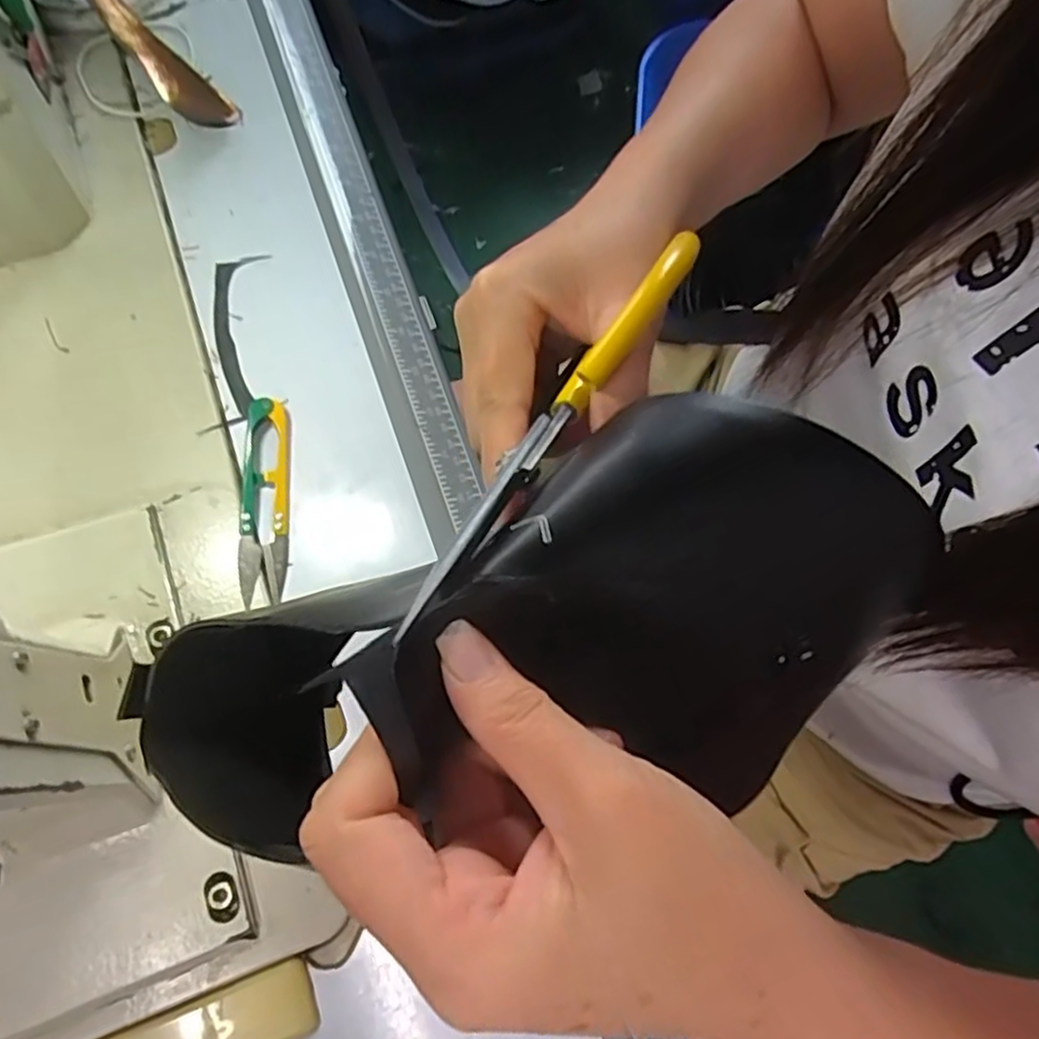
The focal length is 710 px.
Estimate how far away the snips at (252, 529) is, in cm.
35.3
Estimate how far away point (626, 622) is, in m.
0.154
